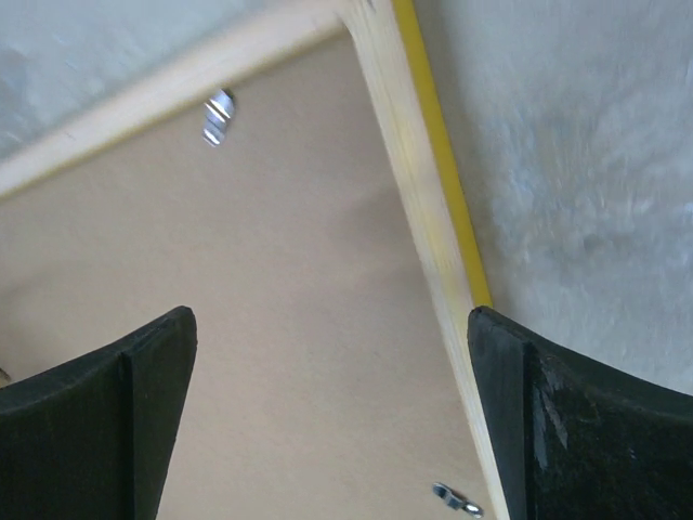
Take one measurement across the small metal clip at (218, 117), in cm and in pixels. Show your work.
Actual span ≈ 2.3 cm
Edges: (218, 144), (220, 90)
Span in the image = sqrt((220 - 218)^2 + (144 - 90)^2) = 54 px
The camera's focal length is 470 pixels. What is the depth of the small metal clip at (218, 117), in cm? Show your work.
Distance = focal length * actual span / span in the image = 470 * 2.3 / 54 = 20.0 cm
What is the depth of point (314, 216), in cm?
19.9
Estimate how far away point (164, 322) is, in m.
0.125
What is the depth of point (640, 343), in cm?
15.9
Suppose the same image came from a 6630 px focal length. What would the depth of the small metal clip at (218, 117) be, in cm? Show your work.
Distance = focal length * actual span / span in the image = 6630 * 2.3 / 54 = 282.4 cm
